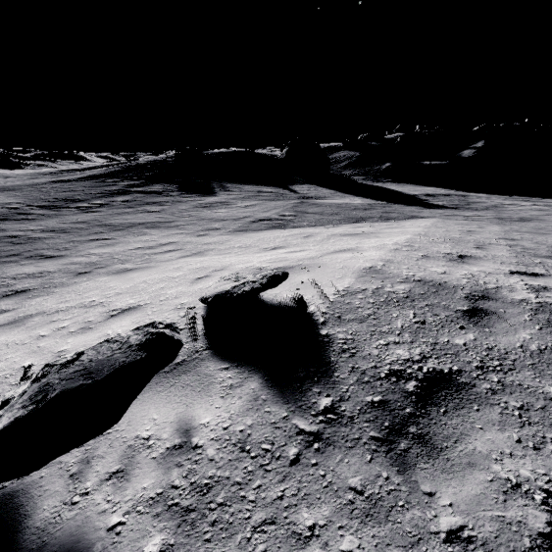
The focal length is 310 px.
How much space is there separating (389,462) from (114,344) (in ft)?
6.23

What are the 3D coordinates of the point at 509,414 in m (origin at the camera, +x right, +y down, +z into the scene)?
(1.66, 0.98, 2.19)

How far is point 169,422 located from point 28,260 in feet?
32.5

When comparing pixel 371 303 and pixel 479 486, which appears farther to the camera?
pixel 371 303

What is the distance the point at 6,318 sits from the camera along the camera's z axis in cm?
560

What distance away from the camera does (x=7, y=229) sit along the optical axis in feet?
42.3

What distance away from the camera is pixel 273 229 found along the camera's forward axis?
1137cm

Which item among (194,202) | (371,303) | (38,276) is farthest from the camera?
(194,202)

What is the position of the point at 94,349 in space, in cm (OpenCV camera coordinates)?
(-118, 48, 205)

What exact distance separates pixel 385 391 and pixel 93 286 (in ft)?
20.6

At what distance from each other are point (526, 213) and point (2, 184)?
33375 millimetres

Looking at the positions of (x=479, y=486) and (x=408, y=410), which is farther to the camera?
(x=408, y=410)

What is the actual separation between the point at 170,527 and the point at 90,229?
529 inches

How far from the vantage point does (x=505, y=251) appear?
21.5ft

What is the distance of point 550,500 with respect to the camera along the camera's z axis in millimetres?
1690

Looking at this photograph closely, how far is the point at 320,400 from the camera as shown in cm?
236

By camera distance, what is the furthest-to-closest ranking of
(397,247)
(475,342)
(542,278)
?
(397,247) → (542,278) → (475,342)

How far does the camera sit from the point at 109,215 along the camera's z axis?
15.2 metres

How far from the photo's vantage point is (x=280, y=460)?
195cm

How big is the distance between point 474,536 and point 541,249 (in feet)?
25.5

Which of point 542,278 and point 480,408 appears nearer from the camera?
point 480,408

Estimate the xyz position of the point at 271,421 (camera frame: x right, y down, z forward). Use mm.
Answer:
(-33, 1027, 2210)

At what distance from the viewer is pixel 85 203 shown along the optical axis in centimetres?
1761
